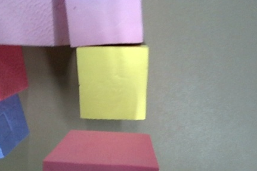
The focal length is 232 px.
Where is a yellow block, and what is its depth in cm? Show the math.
Pixel: (111, 82)
Edge pixels: (112, 46), (112, 119)
Apparent size = 119 − 46 = 73 px
True size ≈ 6.2 cm
Depth = focal length × true size / apparent size = 232 × 6.2 / 73 = 19.7 cm
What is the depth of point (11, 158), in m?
0.293
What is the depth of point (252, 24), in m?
0.226
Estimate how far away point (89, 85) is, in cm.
19.5
